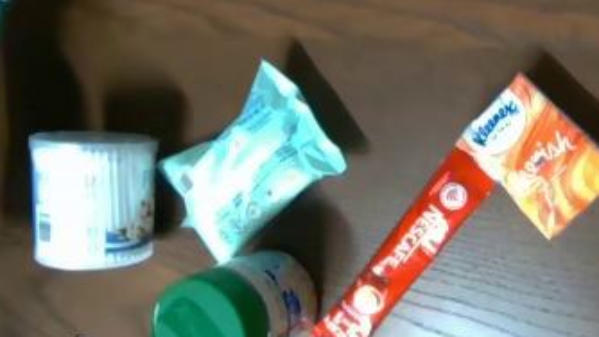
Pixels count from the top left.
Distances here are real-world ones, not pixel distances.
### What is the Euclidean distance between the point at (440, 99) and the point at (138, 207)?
21.4 centimeters

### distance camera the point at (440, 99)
33.6 centimeters

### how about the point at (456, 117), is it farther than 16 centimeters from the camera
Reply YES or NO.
YES

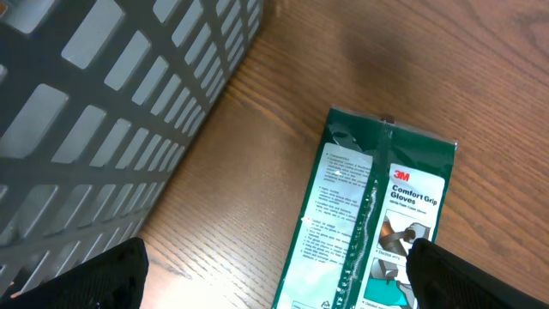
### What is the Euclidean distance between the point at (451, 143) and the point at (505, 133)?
6.1 centimeters

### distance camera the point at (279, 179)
29.5 centimeters

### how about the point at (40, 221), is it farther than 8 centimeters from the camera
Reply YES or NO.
YES

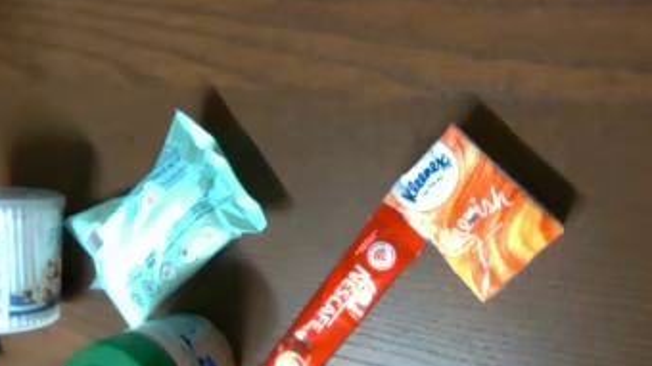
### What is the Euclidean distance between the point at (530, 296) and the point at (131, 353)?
20.5 centimeters

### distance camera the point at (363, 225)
34.8 centimeters

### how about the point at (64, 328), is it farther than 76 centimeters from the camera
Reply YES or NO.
NO

